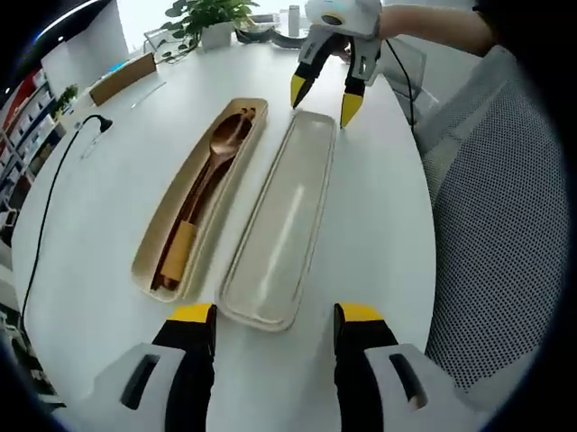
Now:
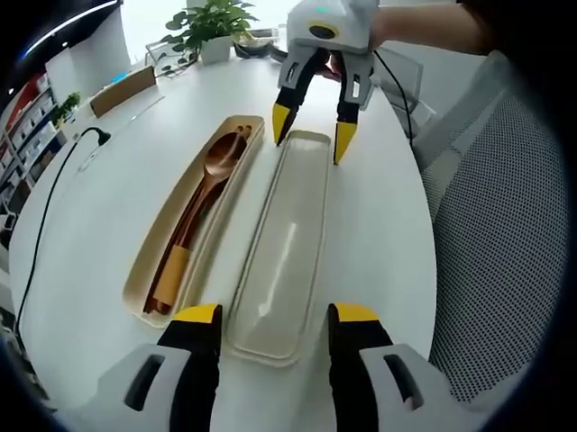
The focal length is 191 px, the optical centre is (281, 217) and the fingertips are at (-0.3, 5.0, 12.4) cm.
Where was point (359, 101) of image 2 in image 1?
[365, 77]
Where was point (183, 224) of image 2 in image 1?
[190, 200]
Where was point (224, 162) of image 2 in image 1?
[229, 141]
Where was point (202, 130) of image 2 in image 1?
[204, 116]
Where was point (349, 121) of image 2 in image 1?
[356, 94]
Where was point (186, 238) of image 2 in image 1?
[193, 215]
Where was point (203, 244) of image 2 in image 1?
[210, 220]
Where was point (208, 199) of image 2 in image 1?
[215, 176]
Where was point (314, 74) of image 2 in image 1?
[330, 54]
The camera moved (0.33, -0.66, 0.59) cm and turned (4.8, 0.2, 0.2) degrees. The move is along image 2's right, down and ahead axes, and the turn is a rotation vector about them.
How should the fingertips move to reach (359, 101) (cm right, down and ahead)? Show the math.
In image 1: (365, 77)
Lens distortion: too large to triangulate
Estimated depth ~ 15.3 cm
Right of the camera ~ 7.8 cm
Down from the camera ~ -11.6 cm
Offset = (right, down, depth) - fingertips = (7.8, -11.6, 15.3) - (-0.3, 5.0, 12.4) = (8.1, -16.6, 2.9) cm
Would closing now pinch that exact spot? no
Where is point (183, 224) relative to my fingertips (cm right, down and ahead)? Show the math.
In image 1: (190, 200)
Lens distortion: small
With the camera's turn undone = (190, 200) rotated by (-4.8, -0.2, -0.2) degrees = (190, 216)
Disparity in y = 216 - 224 = -8 px, too small to triangulate
Estimated depth ~ 14.4 cm
Right of the camera ~ -8.1 cm
Down from the camera ~ 0.6 cm
Offset = (right, down, depth) - fingertips = (-8.1, 0.6, 14.4) - (-0.3, 5.0, 12.4) = (-7.8, -4.4, 2.0) cm
Would closing now pinch that exact spot? no
